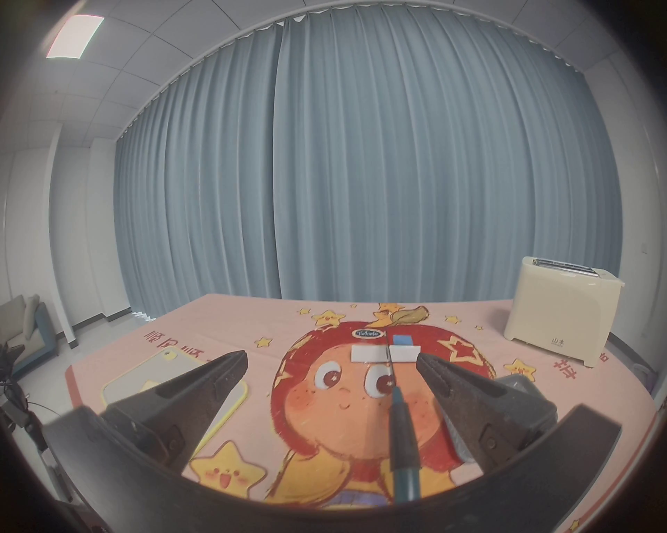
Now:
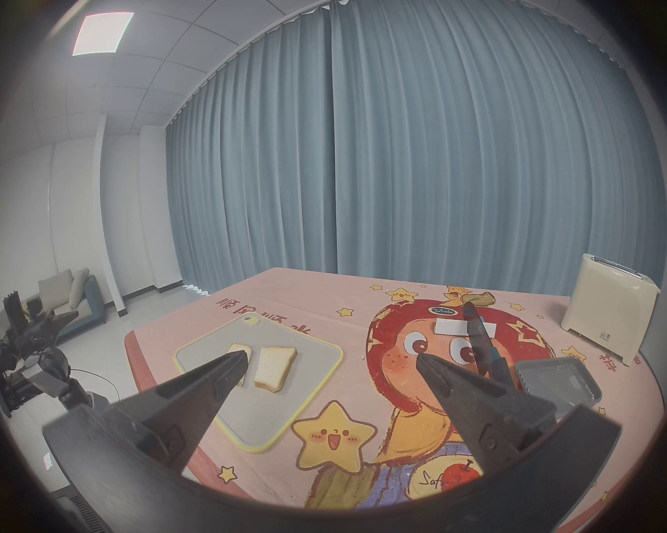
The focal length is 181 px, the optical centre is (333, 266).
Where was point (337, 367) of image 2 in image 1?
[239, 405]
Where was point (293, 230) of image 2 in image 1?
[235, 252]
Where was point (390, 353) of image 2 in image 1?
[297, 388]
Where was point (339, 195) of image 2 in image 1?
[278, 214]
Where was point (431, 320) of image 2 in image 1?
[352, 345]
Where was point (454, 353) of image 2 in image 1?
[369, 384]
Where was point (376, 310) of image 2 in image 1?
[295, 338]
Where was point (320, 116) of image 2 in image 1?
[260, 134]
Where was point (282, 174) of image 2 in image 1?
[223, 194]
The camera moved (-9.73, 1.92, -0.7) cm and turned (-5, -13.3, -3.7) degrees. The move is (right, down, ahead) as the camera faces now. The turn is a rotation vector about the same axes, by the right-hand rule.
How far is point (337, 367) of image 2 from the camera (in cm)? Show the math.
Match in image 1: (239, 405)
Lens distortion: too large to triangulate
Depth ≈ 24.3 cm
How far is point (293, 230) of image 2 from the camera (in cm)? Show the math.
Match in image 1: (235, 252)
Lens distortion: too large to triangulate
Depth ≈ 130.5 cm
